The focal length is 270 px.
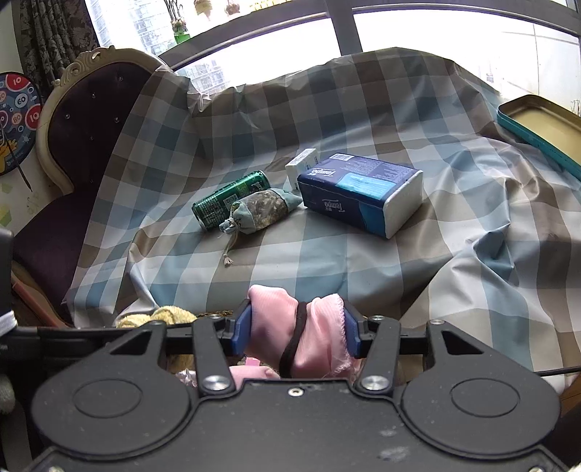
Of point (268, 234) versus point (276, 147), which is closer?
point (268, 234)

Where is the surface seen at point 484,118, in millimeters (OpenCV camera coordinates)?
(433, -278, 477)

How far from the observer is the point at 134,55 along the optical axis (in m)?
0.584

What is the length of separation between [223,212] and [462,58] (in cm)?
100.5

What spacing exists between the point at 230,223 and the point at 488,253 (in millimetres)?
359

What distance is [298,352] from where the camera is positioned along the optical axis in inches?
4.35

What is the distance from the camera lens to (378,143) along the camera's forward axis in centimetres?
58.4

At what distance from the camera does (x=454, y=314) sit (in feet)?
0.714

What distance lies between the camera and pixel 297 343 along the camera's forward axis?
0.113 meters

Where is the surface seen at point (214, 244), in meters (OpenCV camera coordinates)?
(-0.141, 0.009, 0.439)

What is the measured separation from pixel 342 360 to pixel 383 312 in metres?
0.205

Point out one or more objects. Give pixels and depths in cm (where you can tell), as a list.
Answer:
- yellow roll [163, 314]
- dark chair [83, 145]: 60.3 cm
- pink cloth roll [319, 338]: 11.1 cm

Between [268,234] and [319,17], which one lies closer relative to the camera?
[268,234]

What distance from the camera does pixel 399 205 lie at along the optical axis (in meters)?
0.324

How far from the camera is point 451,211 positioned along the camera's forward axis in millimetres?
339

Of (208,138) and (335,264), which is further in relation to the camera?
(208,138)

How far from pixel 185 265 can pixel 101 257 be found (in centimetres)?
32.2

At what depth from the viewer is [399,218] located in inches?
13.21
